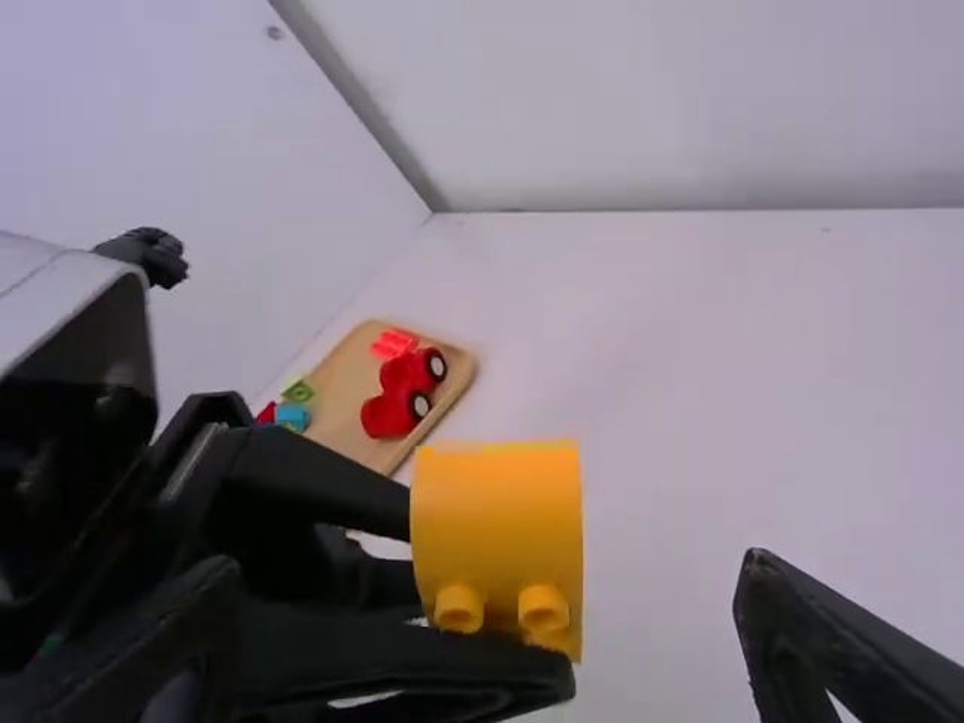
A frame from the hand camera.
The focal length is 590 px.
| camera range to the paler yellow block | 0.109 m |
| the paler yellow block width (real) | 0.031 m |
